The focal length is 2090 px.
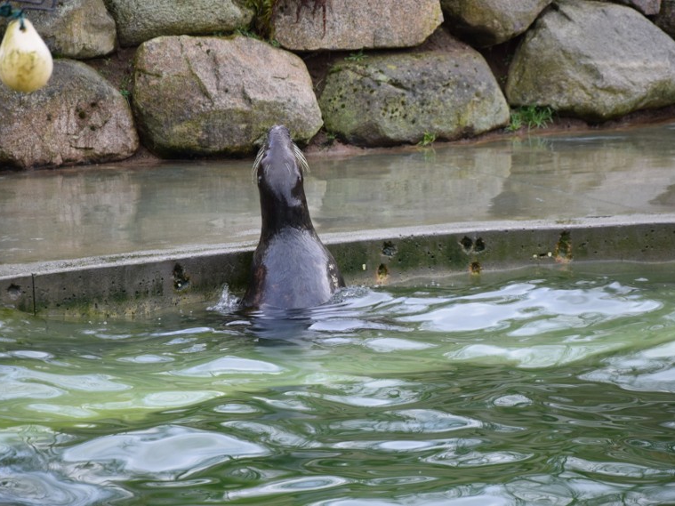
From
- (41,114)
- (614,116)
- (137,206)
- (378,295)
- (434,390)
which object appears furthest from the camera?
(614,116)

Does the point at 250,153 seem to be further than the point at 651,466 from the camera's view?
Yes

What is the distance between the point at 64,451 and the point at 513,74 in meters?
14.7

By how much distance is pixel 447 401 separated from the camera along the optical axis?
7484 millimetres

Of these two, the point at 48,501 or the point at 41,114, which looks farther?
the point at 41,114

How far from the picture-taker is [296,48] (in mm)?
18781

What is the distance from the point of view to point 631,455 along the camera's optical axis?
623 cm

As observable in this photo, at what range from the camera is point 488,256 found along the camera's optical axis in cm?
1187

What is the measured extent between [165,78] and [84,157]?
3.10 feet

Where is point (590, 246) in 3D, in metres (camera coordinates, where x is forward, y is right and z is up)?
(12.01, 1.46, 0.04)

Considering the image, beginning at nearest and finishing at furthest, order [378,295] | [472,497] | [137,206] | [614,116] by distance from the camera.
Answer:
[472,497]
[378,295]
[137,206]
[614,116]

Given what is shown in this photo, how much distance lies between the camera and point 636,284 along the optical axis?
11218 mm

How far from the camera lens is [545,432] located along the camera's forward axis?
671 centimetres

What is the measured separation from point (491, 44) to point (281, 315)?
37.0 feet

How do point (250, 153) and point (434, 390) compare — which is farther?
point (250, 153)

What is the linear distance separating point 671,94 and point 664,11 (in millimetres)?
1330

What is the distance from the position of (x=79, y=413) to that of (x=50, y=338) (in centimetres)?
223

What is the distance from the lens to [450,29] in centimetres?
2056

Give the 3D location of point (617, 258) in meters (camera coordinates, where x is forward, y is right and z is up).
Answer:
(12.05, 1.62, -0.03)

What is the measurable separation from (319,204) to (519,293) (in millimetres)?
3049

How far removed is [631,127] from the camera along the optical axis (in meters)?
20.9

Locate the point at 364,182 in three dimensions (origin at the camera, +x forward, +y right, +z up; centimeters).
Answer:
(1539, 20, 52)

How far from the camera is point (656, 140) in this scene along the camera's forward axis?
742 inches
